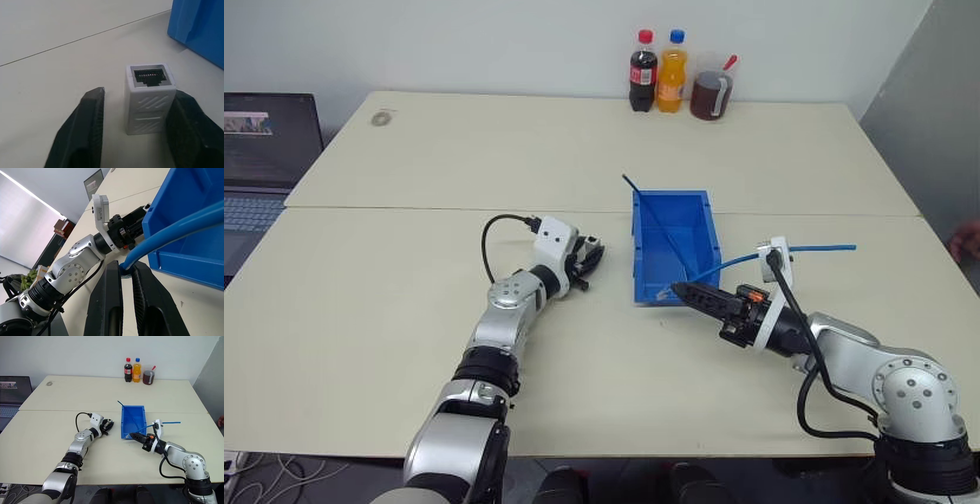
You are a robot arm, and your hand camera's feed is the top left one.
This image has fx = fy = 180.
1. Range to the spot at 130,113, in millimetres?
Around 85 millimetres.
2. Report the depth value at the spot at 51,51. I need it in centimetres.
Around 14.6 centimetres.
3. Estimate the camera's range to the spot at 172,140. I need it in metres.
Around 0.085 metres.
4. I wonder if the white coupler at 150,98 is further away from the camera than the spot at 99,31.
No.
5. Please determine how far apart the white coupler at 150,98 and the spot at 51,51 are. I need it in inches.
Around 3.9 inches.
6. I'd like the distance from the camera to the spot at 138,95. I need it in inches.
Around 3.0 inches.
